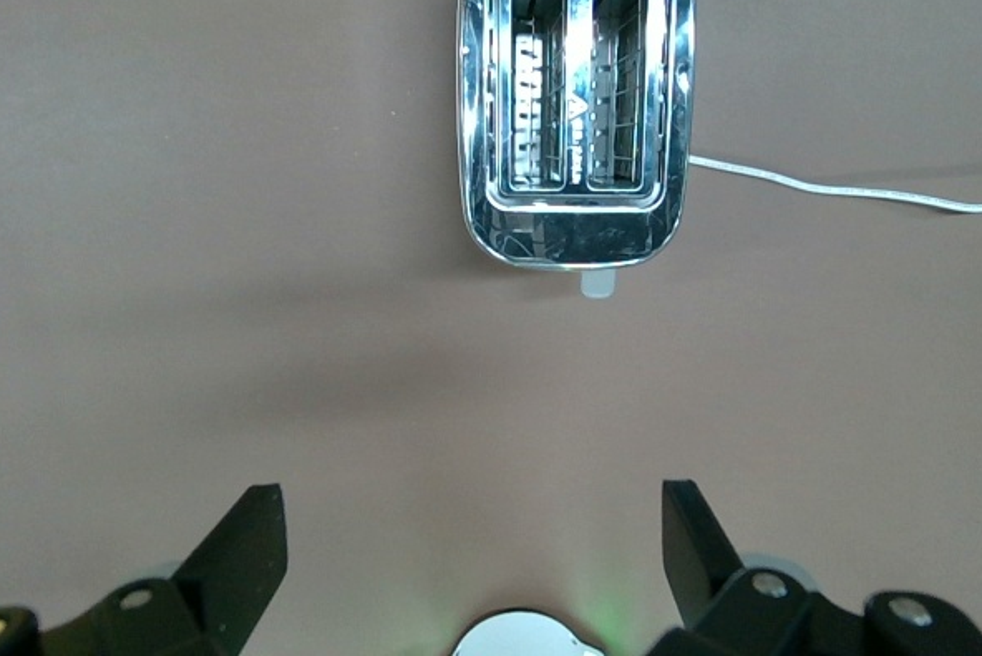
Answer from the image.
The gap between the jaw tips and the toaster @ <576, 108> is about 30.6 cm.
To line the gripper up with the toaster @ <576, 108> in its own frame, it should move 5.2 cm to the right and 12.8 cm up.
